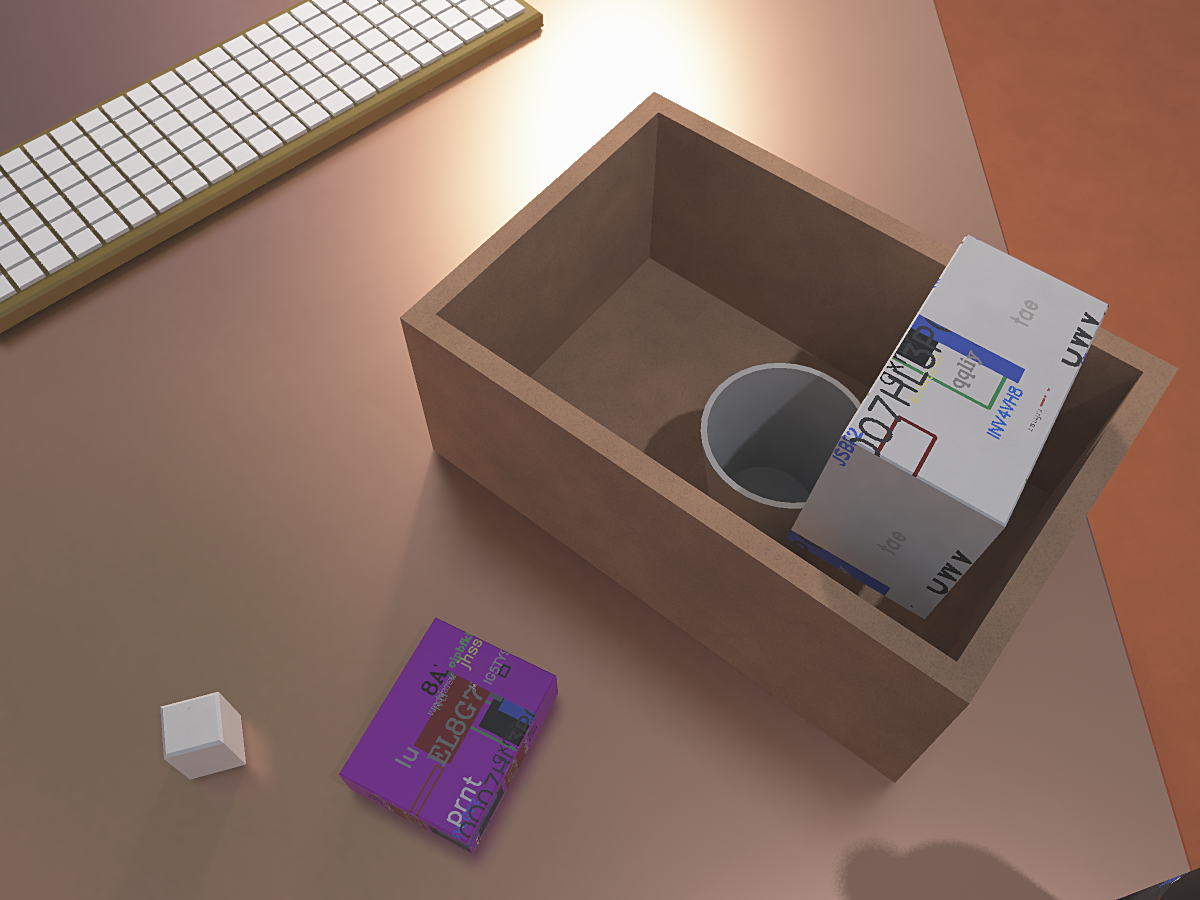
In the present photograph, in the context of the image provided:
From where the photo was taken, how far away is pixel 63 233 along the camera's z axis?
0.668 meters

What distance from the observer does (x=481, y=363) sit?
491mm

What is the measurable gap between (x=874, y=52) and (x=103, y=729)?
0.669m

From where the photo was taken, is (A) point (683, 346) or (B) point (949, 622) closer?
(B) point (949, 622)

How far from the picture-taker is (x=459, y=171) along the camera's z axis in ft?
2.364

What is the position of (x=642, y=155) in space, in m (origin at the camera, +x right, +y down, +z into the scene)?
(0.023, -0.162, 0.590)

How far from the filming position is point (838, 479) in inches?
16.81

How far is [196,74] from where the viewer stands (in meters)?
0.745

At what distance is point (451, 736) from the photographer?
1.621 feet

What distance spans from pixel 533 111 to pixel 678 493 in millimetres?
399

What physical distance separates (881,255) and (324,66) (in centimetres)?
42.9

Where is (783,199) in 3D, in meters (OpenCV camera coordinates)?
(0.096, -0.132, 0.562)

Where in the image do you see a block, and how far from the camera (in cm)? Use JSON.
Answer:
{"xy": [202, 735], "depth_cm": 48.3}

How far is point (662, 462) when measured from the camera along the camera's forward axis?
0.600m

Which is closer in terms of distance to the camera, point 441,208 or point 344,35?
point 441,208

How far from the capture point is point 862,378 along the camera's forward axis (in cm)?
62.4

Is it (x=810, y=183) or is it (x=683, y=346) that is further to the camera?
(x=683, y=346)

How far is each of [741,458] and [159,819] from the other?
34.0 centimetres
